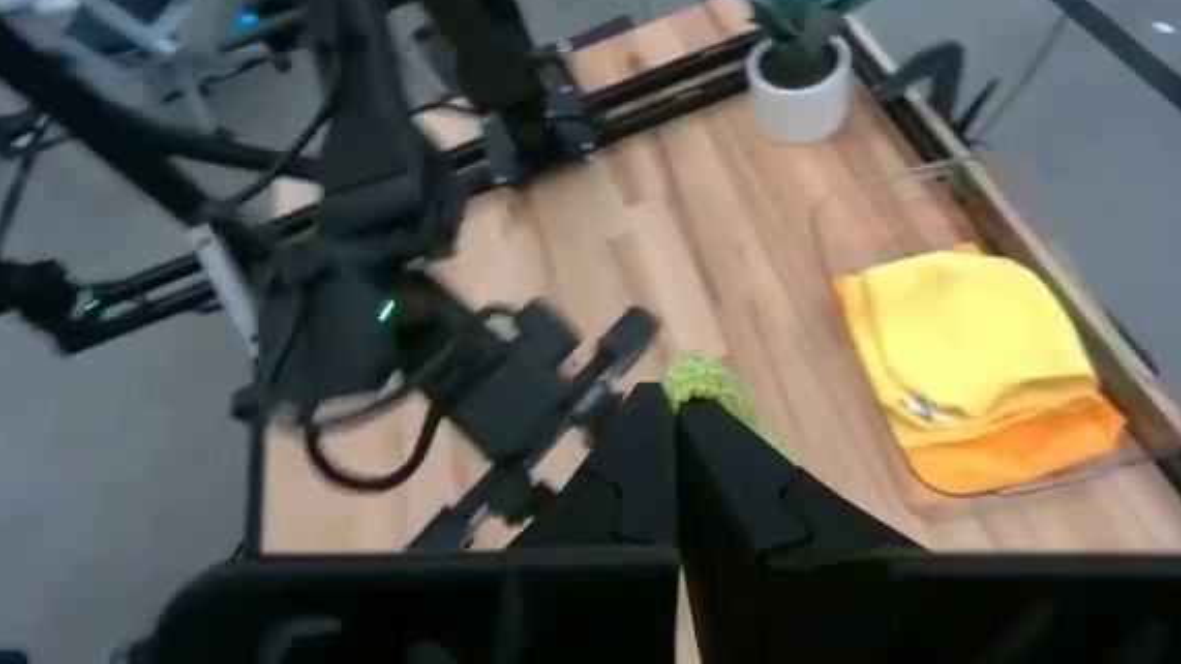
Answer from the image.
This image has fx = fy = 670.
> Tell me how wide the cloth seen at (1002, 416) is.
15.3 cm
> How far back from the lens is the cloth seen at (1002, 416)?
48.6 cm
